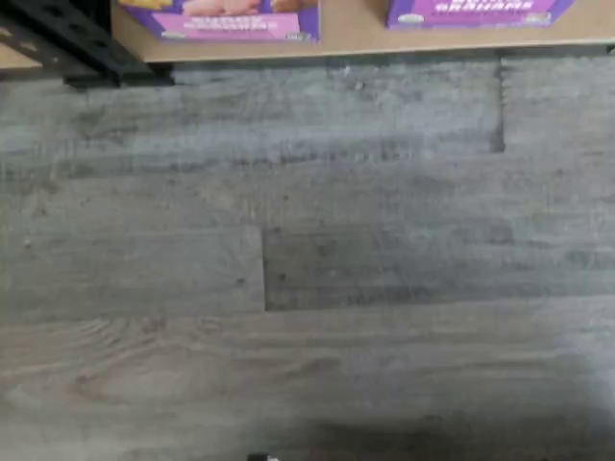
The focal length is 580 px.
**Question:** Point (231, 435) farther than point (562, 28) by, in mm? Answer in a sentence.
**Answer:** Relative to point (562, 28), point (231, 435) is further back by 95 mm.

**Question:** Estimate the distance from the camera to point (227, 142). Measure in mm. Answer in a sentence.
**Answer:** The picture puts point (227, 142) at a depth of 578 mm.

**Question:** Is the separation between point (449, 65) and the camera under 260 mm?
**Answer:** No

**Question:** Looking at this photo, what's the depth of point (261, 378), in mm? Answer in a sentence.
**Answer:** The depth of point (261, 378) is 581 mm.

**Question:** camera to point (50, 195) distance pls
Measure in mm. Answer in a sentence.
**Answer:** The depth of point (50, 195) is 587 mm.

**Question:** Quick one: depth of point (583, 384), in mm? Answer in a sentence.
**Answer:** The depth of point (583, 384) is 566 mm.

